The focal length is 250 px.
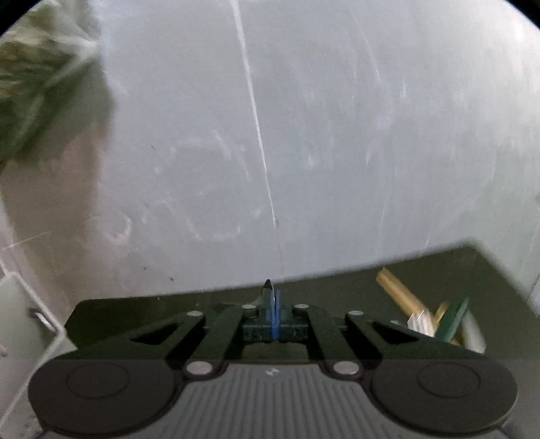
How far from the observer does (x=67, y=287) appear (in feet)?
1.062

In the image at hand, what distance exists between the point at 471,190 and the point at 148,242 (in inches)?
19.45

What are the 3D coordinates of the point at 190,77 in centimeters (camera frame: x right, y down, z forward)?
(-8.0, -15.2, 20.3)

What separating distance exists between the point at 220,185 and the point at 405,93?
243mm

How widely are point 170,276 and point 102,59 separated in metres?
0.293

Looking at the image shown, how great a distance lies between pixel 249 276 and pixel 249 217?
92mm

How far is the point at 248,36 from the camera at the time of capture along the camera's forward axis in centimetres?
18.7

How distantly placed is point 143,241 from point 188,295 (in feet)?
0.302

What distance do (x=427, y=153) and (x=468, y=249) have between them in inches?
6.33

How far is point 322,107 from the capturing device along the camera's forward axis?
9.29 inches

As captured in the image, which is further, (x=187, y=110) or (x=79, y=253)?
(x=79, y=253)

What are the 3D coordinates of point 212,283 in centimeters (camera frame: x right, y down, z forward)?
(-8.4, 7.1, 34.5)

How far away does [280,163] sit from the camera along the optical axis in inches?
10.45

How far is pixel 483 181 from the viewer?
12.03 inches

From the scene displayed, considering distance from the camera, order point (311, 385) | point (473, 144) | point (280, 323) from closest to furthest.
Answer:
point (311, 385) < point (280, 323) < point (473, 144)

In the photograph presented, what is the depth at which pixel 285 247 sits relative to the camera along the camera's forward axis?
326 millimetres

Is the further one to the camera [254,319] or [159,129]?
[159,129]

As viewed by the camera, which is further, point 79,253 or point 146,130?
point 79,253

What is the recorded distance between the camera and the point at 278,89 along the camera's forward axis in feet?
0.726

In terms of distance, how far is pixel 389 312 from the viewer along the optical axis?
9.65 inches

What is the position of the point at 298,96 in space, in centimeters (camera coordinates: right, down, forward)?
(2.7, -13.8, 22.7)

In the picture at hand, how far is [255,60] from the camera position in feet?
0.664

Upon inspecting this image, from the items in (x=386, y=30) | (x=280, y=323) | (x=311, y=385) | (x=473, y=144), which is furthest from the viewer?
(x=473, y=144)
